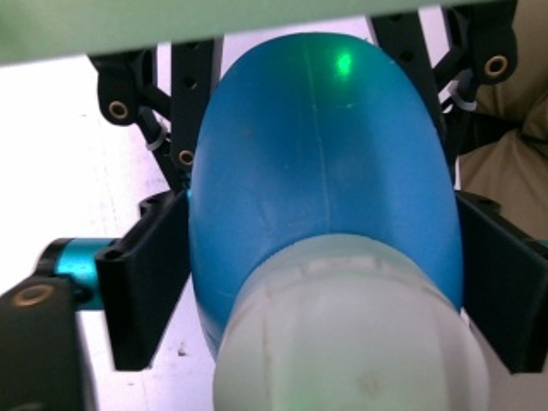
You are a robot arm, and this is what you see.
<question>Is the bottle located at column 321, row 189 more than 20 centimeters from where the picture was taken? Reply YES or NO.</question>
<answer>NO</answer>
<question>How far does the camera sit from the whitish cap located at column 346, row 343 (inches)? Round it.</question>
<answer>2 inches</answer>
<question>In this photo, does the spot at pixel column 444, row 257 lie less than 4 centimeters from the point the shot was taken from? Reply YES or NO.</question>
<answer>NO</answer>
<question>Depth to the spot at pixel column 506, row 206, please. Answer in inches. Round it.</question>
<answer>16 inches</answer>
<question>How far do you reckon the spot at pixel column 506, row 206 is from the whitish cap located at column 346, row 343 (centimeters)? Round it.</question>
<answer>45 centimeters</answer>
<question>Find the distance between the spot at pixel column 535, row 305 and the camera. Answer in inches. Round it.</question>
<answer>3 inches</answer>
